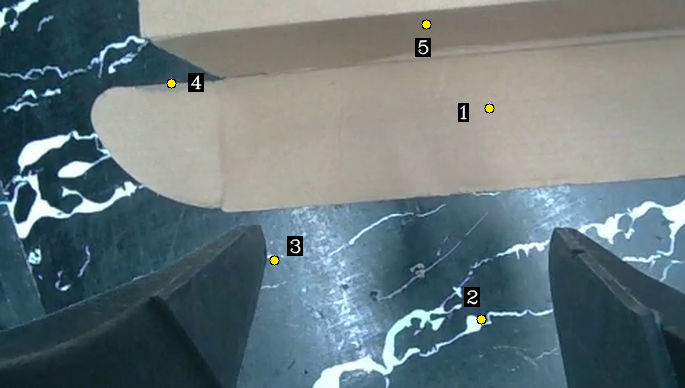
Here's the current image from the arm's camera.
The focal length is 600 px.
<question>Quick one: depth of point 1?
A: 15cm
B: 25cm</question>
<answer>B</answer>
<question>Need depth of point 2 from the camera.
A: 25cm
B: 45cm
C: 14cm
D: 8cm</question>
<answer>A</answer>
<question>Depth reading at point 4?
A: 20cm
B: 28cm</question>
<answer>B</answer>
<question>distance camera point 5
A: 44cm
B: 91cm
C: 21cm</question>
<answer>C</answer>
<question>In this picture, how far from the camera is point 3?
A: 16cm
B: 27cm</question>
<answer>B</answer>
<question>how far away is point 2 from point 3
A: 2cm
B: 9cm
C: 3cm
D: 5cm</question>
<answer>B</answer>
